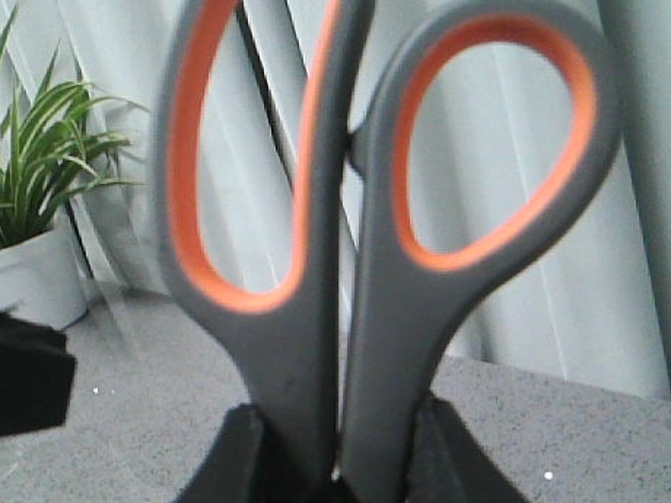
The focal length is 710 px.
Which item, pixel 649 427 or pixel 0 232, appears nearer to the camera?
pixel 649 427

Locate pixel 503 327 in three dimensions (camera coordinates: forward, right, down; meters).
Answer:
(0.605, 0.143, 0.064)

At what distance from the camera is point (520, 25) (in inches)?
4.20

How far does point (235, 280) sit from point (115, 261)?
0.953 feet

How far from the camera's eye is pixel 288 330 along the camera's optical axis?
108 mm

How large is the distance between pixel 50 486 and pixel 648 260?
19.12 inches

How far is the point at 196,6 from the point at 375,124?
0.034 meters

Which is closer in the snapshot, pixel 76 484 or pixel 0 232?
pixel 76 484

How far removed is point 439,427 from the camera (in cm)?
10.1

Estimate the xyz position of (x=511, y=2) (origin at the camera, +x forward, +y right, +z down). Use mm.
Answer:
(107, 26, -37)

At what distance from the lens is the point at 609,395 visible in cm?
50.3

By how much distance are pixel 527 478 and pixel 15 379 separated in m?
0.337

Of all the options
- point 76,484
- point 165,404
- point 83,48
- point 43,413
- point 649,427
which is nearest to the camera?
point 43,413

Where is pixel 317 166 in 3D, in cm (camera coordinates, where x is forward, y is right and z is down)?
(11.0, -0.3, -1.3)

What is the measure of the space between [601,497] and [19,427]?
1.096ft

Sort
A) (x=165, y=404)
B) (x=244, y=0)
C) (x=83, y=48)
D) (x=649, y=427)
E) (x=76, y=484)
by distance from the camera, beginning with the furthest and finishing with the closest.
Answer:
(x=83, y=48) → (x=165, y=404) → (x=244, y=0) → (x=76, y=484) → (x=649, y=427)

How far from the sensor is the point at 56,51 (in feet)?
2.943

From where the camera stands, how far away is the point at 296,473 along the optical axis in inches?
4.25

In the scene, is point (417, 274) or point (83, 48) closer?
point (417, 274)

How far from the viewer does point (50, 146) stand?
0.883 m

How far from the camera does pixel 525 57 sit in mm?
446

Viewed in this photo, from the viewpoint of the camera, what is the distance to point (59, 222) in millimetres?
959

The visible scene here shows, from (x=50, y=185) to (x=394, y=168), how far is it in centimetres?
89.0
